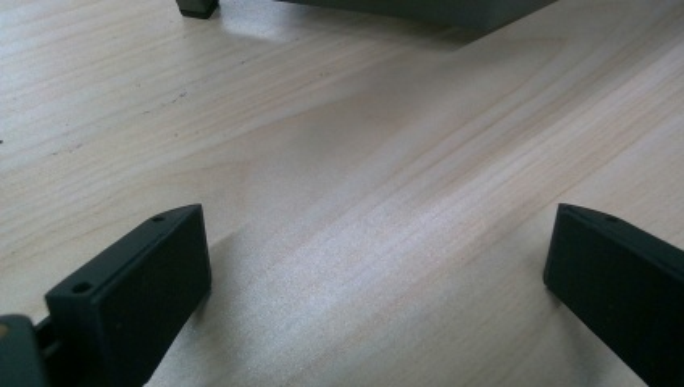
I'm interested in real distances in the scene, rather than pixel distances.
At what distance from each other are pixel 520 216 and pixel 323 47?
3.04 inches

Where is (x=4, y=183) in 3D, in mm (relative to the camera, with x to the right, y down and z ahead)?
(-85, -3, 88)

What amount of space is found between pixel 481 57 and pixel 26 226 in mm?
132

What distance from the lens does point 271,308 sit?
73mm

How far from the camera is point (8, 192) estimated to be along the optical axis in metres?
0.086

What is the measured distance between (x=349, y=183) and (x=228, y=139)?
35mm

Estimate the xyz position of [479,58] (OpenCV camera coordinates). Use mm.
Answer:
(43, -43, 110)

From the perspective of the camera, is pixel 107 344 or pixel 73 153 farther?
pixel 73 153

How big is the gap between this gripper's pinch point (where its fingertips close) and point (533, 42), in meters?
0.078

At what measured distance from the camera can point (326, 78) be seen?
0.347ft

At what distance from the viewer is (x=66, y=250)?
0.079 meters

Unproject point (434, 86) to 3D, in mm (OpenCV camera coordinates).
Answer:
(28, -32, 104)

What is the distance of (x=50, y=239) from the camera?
3.17 inches

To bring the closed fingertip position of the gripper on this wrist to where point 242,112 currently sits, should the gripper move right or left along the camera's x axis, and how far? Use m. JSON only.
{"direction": "left", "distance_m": 0.038}

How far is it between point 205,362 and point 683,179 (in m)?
0.120

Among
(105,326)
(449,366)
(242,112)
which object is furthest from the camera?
(242,112)

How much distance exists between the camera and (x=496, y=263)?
0.078m

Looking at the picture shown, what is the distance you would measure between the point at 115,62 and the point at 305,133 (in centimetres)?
6.7

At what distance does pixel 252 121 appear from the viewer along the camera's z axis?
3.84 inches

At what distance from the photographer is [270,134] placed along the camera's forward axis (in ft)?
0.313

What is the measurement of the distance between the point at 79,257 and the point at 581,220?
0.103 metres

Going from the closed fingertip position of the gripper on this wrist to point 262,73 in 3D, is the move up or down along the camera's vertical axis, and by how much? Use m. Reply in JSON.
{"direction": "up", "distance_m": 0.044}

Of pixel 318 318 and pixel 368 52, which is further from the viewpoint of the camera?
pixel 368 52

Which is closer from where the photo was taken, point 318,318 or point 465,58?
point 318,318

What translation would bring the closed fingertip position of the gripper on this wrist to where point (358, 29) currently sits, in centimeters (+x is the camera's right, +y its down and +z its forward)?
(-0.4, -6.2, 0.3)

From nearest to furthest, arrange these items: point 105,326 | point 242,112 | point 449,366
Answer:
point 105,326 → point 449,366 → point 242,112

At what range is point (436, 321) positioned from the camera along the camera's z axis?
0.236 ft
